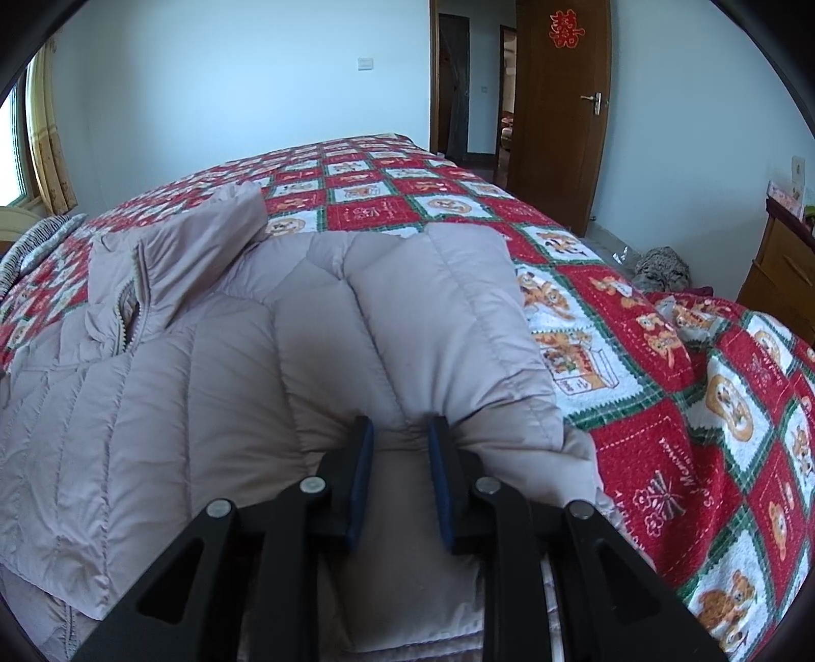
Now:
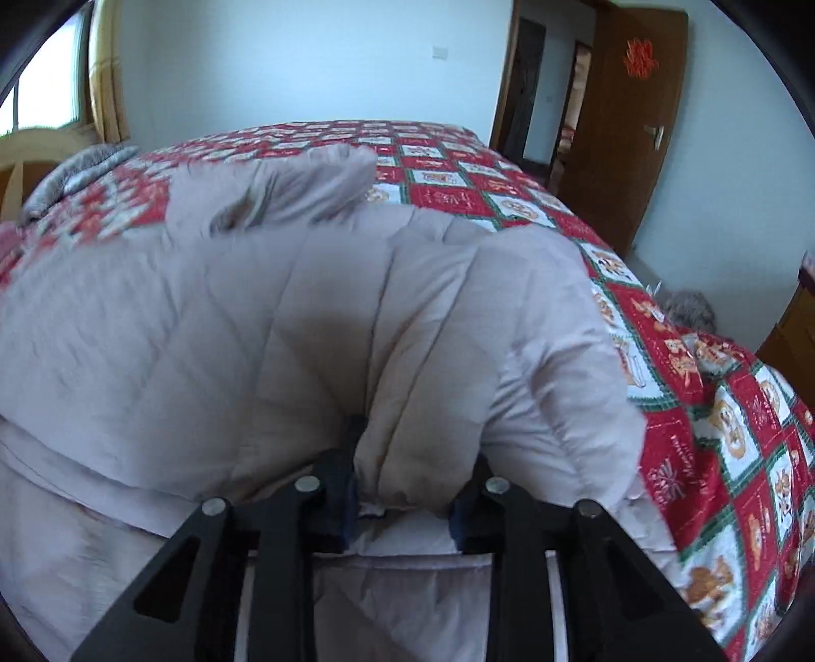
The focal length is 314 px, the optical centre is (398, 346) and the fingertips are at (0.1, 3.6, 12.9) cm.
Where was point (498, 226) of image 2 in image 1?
[421, 231]
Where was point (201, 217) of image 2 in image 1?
[113, 292]
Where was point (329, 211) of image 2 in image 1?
[222, 263]
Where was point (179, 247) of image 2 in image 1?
[99, 329]
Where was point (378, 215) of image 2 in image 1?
[275, 254]
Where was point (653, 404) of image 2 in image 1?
[631, 404]
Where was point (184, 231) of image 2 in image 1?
[102, 310]
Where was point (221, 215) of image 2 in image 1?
[129, 287]
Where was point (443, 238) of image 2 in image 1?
[342, 265]
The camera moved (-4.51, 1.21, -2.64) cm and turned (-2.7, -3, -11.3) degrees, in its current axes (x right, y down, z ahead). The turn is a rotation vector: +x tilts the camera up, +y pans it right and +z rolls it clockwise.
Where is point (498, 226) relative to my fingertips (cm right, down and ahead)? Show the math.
Same point in image 1: (421, 231)
Lens distortion: too large to triangulate
Depth by eye: about 30.3 cm
Right of the camera: about 10.6 cm
Down from the camera: about -12.7 cm
From the fingertips = (right, down, depth) - fingertips = (10.6, -12.7, 30.3) - (0.1, 3.6, 12.9) = (10.5, -16.3, 17.4) cm
Between the fingers? no
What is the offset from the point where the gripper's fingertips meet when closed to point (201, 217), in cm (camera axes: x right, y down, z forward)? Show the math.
Same point in image 1: (113, 292)
Lens distortion: too large to triangulate
Depth by eye: about 20.7 cm
Right of the camera: about -16.5 cm
Down from the camera: about -10.8 cm
From the fingertips = (right, down, depth) - fingertips = (-16.5, -10.8, 20.7) - (0.1, 3.6, 12.9) = (-16.6, -14.4, 7.8) cm
Between the fingers? no
